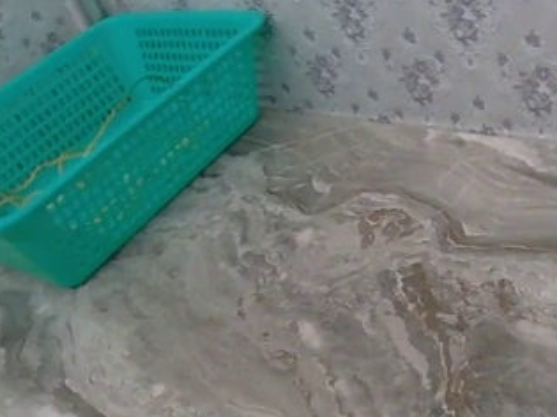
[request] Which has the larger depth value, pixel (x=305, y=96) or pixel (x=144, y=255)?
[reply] pixel (x=305, y=96)
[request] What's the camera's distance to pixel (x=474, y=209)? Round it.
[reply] 53 cm
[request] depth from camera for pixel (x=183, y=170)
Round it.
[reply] 68 cm
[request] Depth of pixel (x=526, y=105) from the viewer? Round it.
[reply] 59 cm
